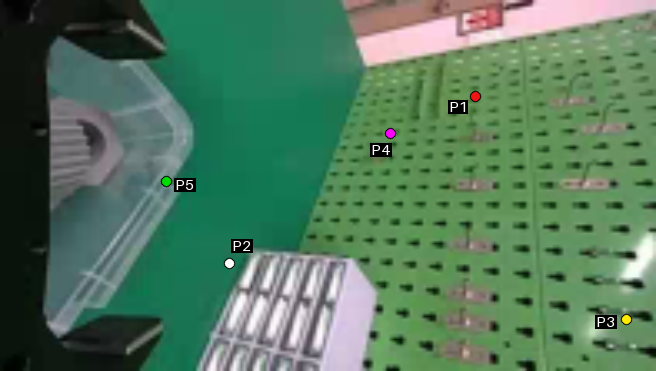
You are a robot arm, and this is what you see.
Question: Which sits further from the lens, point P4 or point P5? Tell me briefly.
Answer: It's point P4.

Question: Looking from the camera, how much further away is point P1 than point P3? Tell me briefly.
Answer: Close to 42.1cm.

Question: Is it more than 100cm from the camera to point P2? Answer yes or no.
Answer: no

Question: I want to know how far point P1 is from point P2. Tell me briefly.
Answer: Roughly 76.3cm in a straight line.

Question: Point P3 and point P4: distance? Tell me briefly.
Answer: Looks like 63.6cm.

